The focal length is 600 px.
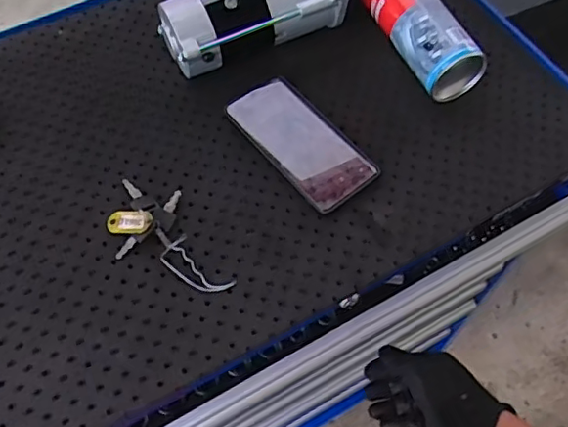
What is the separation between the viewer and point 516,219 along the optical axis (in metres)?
0.668

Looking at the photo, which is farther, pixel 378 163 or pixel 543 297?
pixel 543 297

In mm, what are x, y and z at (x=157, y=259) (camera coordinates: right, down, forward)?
(-118, 43, 559)

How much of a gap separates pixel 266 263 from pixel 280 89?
199 mm

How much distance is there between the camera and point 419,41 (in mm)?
625

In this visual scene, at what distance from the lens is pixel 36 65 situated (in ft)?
2.236

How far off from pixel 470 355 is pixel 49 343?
1.227 m

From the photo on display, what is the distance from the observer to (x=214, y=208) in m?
0.590

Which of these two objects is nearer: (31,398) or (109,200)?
(31,398)

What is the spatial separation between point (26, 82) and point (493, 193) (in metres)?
0.516

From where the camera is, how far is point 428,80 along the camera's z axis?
620mm

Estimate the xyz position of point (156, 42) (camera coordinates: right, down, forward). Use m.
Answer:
(-0.150, -0.201, 0.704)

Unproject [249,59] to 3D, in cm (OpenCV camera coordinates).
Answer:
(-4.0, -17.9, 69.4)

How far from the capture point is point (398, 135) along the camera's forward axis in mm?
637

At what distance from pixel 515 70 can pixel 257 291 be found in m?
0.387

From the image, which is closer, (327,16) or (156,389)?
(156,389)

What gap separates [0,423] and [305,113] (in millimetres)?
404

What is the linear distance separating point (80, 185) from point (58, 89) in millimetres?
139

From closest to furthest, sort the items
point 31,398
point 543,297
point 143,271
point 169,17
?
point 31,398, point 143,271, point 169,17, point 543,297

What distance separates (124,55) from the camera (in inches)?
27.44

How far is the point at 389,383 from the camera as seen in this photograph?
65.4cm

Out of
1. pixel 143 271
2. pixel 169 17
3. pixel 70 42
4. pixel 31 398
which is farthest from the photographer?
pixel 70 42

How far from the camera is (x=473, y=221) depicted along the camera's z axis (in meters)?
0.580
